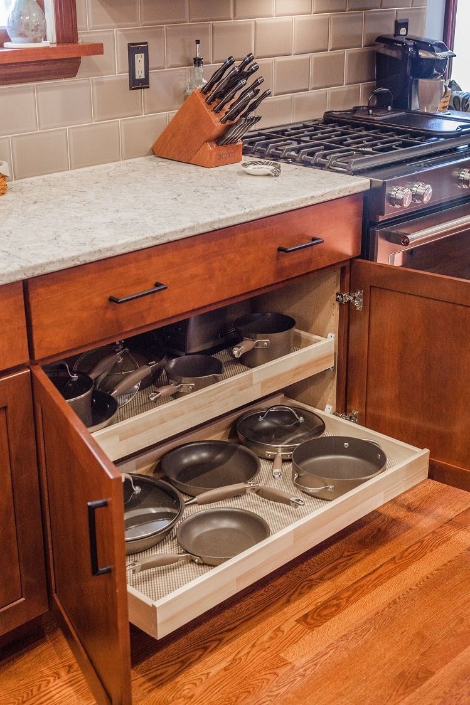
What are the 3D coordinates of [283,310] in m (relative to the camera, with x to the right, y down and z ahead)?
(0.15, -0.13, 2.30)

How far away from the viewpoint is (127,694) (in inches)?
47.4

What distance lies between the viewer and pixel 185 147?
2.20 metres

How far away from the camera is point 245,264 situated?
5.90 ft

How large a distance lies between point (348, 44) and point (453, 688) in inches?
87.4

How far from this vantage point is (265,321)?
2.25m

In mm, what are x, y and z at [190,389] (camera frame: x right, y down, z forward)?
(-113, 95, 1935)

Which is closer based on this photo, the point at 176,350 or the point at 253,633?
the point at 253,633

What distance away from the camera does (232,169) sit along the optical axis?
213 cm

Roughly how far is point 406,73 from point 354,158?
92 centimetres

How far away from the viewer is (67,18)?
6.49ft

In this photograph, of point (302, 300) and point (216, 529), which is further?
point (302, 300)

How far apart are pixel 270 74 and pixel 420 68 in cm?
59

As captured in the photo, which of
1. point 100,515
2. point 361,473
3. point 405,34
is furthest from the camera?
point 405,34

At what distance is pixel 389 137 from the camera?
7.92 ft

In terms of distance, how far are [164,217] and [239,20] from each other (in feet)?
3.55

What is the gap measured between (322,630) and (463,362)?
72cm

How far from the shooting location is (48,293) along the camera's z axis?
1.43 meters

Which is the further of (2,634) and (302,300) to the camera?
(302,300)

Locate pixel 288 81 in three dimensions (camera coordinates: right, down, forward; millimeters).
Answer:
(187, -940, 2650)

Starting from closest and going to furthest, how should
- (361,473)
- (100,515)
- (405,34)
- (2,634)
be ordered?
(100,515)
(2,634)
(361,473)
(405,34)

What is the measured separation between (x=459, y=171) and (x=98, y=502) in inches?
62.4

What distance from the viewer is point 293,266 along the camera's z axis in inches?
75.5
